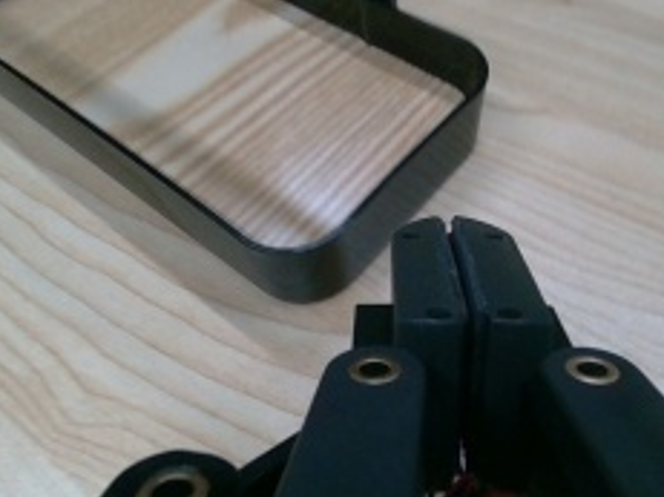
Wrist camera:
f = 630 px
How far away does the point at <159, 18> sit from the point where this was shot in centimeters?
~25.2 centimeters
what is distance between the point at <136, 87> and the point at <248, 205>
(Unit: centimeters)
~7.1 centimeters
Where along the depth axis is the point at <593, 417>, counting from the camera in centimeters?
~6.2 centimeters
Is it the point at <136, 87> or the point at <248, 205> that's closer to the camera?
the point at <248, 205>
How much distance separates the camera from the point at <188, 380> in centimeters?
~17.8 centimeters
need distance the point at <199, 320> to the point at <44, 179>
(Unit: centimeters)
~8.4 centimeters
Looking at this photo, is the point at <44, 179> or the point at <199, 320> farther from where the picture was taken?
the point at <44, 179>
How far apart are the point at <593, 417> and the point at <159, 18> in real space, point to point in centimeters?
~23.8 centimeters
